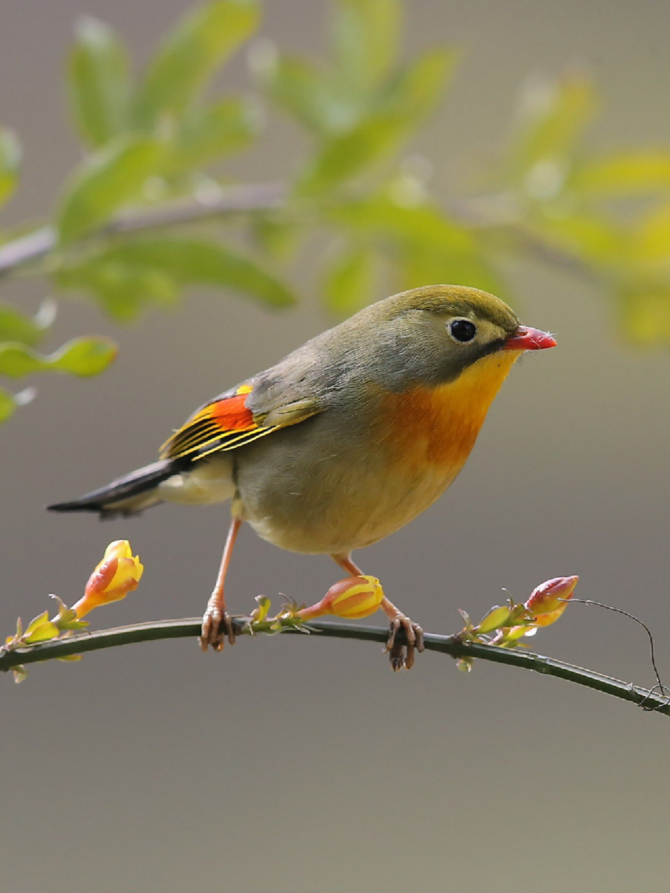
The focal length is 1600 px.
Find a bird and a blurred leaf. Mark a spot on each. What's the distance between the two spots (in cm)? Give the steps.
Bird: at (338, 435), depth ~ 39.3 cm
Blurred leaf: at (199, 266), depth ~ 41.6 cm
Difference in the image plane ~ 5.7 cm
Depth difference = 41.6 - 39.3 = 2.3 cm
Total distance = sqrt(difference in the image plane**2 + depth difference**2) = sqrt(5.7**2 + 2.3**2) = 6.1 cm
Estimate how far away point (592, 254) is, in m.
0.514
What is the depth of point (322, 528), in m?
0.385
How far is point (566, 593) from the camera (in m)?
0.308
